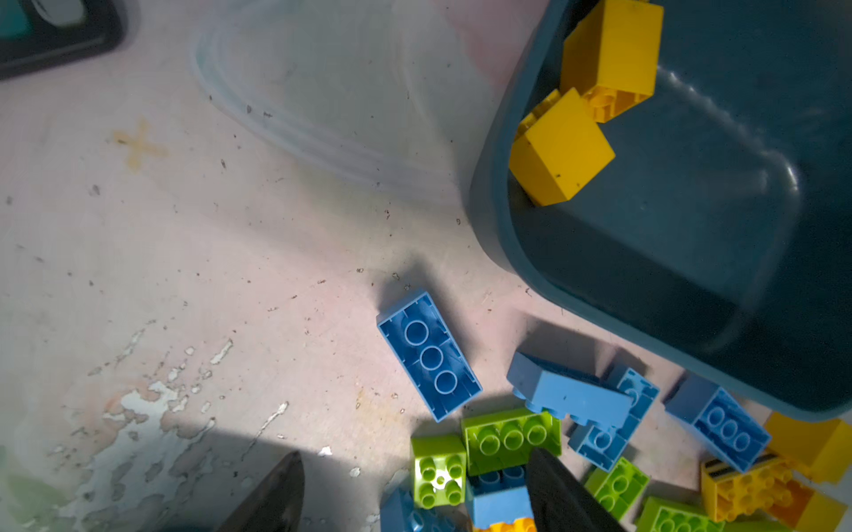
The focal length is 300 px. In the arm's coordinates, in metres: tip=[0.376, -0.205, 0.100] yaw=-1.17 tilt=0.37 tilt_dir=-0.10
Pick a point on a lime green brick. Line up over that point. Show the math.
Lime green brick: at (504, 435)
Spot straight below the gripper: (384, 355)
Gap right in the image: about 0.074 m
Gap up in the image: about -0.050 m
Image right, in the arm's axes = (cos(yaw), sin(yaw)) = (cos(-1.17), sin(-1.17)) = (0.390, -0.921)
Image up, in the arm's axes = (-sin(yaw), cos(yaw)) = (0.921, 0.390)
Move = gap right * image right + gap up * image up = 0.074 * (0.390, -0.921) + (-0.050) * (0.921, 0.390) = (-0.017, -0.088) m
Target = tip + move = (0.376, -0.205) + (-0.017, -0.088) = (0.359, -0.293) m
Distance to move = sqrt((-0.017)^2 + (-0.088)^2) = 0.090 m
Already lined up (within 0.02 m)? 0.090 >= 0.02, so no
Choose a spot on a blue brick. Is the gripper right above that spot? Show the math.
Blue brick: at (412, 326)
Spot straight below the gripper: (384, 355)
Gap right in the image: about 0.015 m
Gap up in the image: about 0.020 m
Image right, in the arm's axes = (cos(yaw), sin(yaw)) = (cos(-1.17), sin(-1.17)) = (0.390, -0.921)
Image up, in the arm's axes = (-sin(yaw), cos(yaw)) = (0.921, 0.390)
Move = gap right * image right + gap up * image up = 0.015 * (0.390, -0.921) + 0.020 * (0.921, 0.390) = (0.024, -0.006) m
Target = tip + move = (0.376, -0.205) + (0.024, -0.006) = (0.400, -0.211) m
Distance to move = sqrt(0.024^2 + (-0.006)^2) = 0.025 m
Lined up (within 0.02 m)? 0.025 >= 0.02, so no
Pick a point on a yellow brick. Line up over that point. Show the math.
Yellow brick: at (610, 50)
Spot straight below the gripper: (384, 355)
Gap right in the image: about 0.107 m
Gap up in the image: about 0.150 m
Image right, in the arm's axes = (cos(yaw), sin(yaw)) = (cos(-1.17), sin(-1.17)) = (0.390, -0.921)
Image up, in the arm's axes = (-sin(yaw), cos(yaw)) = (0.921, 0.390)
Move = gap right * image right + gap up * image up = 0.107 * (0.390, -0.921) + 0.150 * (0.921, 0.390) = (0.180, -0.040) m
Target = tip + move = (0.376, -0.205) + (0.180, -0.040) = (0.556, -0.245) m
Distance to move = sqrt(0.180^2 + (-0.040)^2) = 0.184 m
Already lined up (within 0.02 m)? 0.184 >= 0.02, so no
